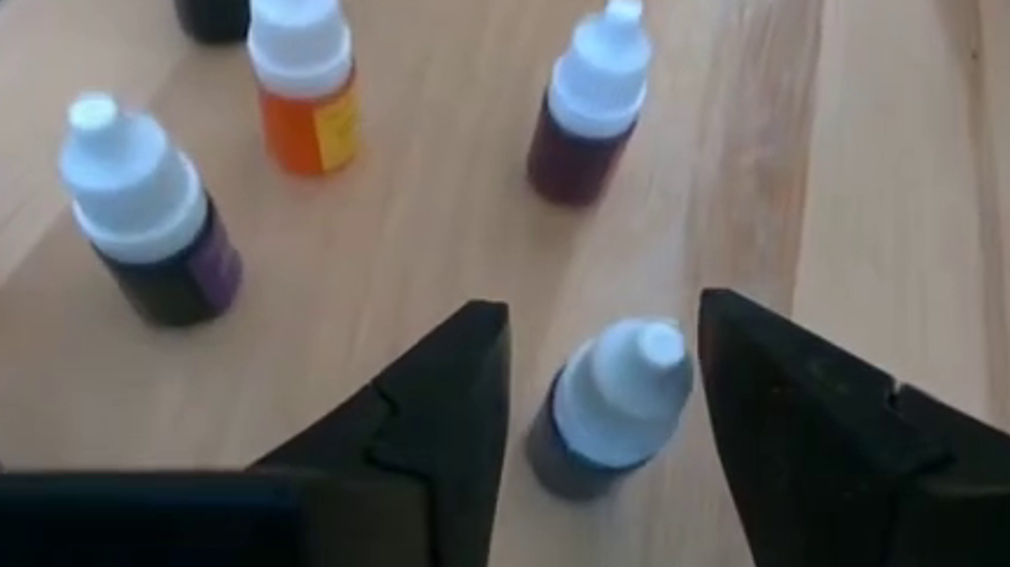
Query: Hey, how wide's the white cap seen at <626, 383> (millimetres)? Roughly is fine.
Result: 16 millimetres
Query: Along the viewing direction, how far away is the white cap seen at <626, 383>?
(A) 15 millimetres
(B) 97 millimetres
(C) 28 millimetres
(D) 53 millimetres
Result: (B)
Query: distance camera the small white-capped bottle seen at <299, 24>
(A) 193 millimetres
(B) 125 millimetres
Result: (B)
